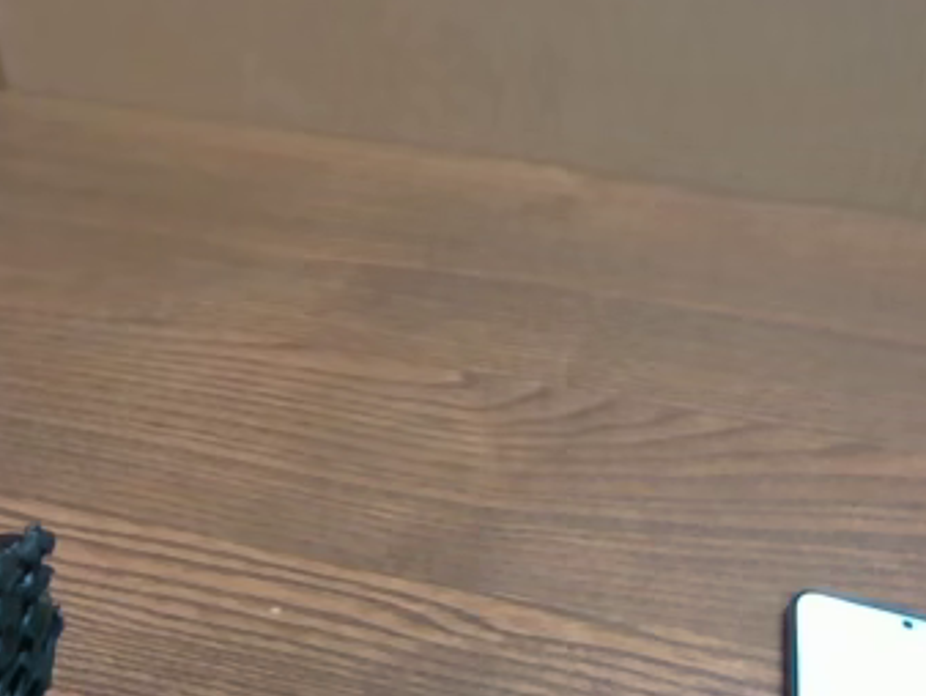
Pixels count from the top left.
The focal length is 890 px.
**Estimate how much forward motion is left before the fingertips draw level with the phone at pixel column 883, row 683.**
124 mm

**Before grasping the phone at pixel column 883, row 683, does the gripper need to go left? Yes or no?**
no

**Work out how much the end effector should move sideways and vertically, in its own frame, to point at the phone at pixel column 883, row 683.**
129 mm right and 170 mm down

